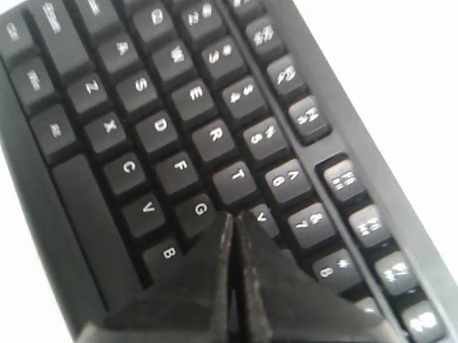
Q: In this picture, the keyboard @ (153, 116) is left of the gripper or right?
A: Left.
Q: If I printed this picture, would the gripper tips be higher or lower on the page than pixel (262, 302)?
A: Higher.
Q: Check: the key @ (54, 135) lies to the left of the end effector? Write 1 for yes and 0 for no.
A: 1
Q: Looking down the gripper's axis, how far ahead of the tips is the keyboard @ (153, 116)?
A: Approximately 4.2 centimeters.
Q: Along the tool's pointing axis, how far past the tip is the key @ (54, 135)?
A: Approximately 4.3 centimeters.
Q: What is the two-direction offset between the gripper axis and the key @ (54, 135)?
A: 7.4 centimeters left and 3.0 centimeters up.
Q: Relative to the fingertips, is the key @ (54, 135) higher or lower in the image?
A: Higher.
